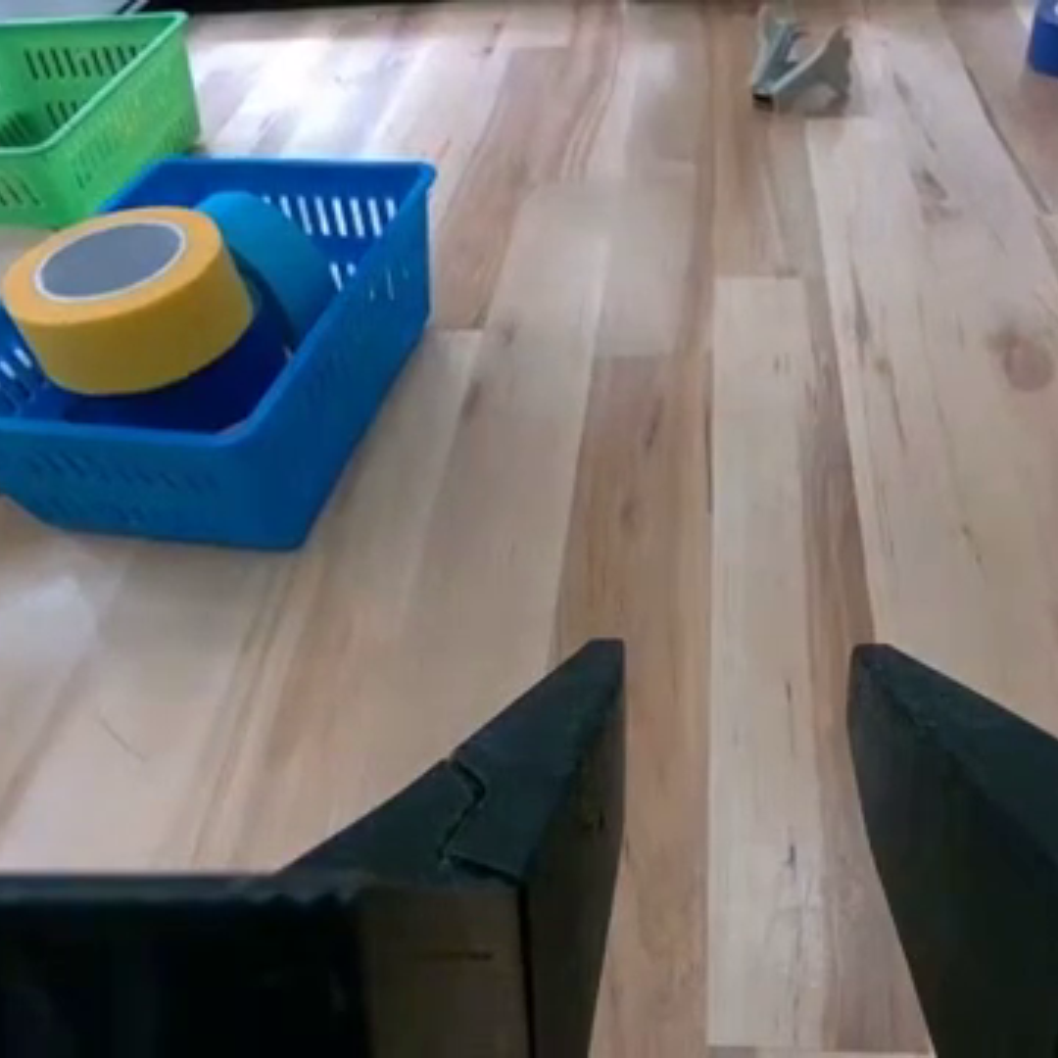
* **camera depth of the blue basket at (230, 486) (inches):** 11
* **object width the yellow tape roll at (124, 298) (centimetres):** 6
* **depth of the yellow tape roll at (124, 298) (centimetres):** 26
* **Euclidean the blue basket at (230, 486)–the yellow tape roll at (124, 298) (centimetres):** 6
